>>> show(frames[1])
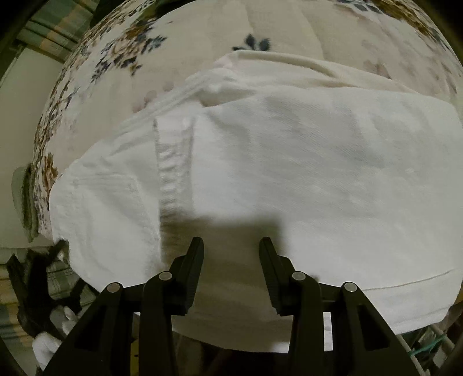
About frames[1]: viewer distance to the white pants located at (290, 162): 11 cm
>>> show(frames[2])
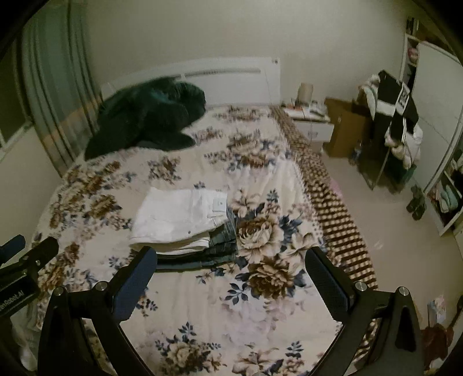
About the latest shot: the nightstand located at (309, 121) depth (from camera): 120 cm
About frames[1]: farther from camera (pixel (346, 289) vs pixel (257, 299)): pixel (257, 299)
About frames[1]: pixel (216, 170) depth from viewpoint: 13 cm
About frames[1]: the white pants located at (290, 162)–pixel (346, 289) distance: 8 cm
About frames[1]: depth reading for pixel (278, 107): 11 cm
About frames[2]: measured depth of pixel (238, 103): 138 cm
